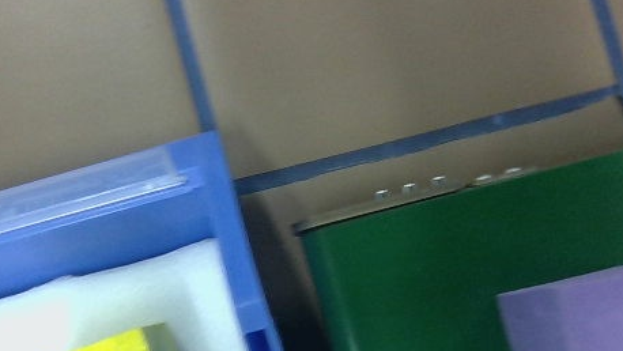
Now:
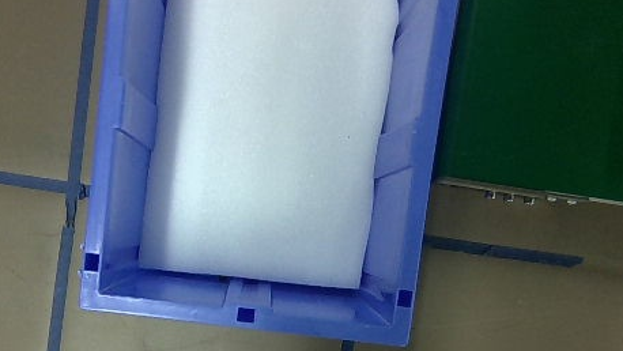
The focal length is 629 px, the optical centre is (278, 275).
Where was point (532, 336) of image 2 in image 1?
out of view
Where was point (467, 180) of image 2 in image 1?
out of view
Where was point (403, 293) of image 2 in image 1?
out of view
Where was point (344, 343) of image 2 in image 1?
out of view
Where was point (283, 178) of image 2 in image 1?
out of view
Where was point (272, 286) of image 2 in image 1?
out of view
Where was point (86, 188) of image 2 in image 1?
out of view
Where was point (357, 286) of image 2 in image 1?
out of view
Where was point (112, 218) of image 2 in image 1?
out of view
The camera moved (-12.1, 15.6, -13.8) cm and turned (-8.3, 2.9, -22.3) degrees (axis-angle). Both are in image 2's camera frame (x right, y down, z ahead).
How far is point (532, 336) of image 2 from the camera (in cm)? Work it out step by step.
In image 1: out of view, so can't triangulate
Depth by eye ≈ 52.0 cm
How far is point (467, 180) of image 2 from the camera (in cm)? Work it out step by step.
In image 1: out of view, so can't triangulate
Depth by eye ≈ 43.7 cm
